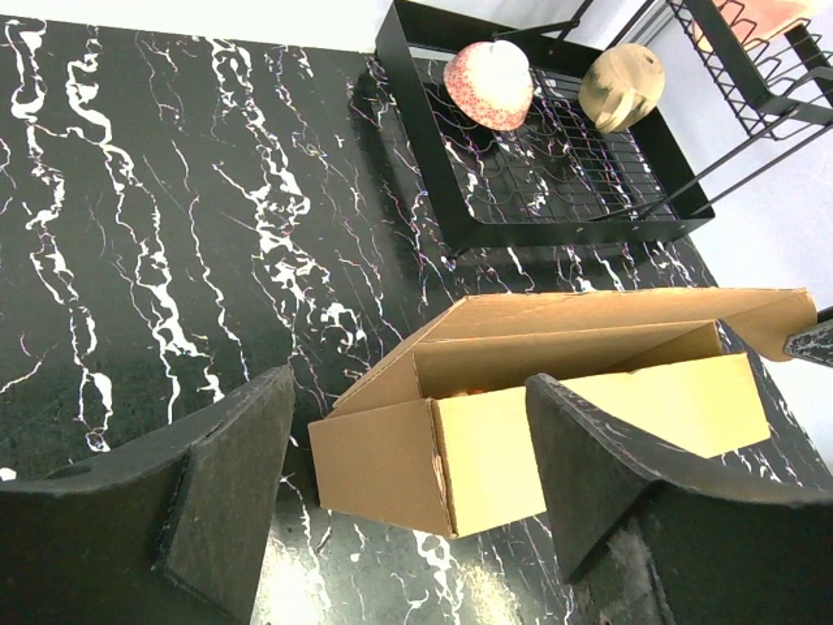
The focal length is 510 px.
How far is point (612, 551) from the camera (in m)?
0.09
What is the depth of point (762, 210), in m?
0.71
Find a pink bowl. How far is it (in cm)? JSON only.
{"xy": [487, 78], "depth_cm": 57.4}
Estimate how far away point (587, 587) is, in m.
0.10
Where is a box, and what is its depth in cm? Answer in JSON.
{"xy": [414, 456], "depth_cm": 23.6}
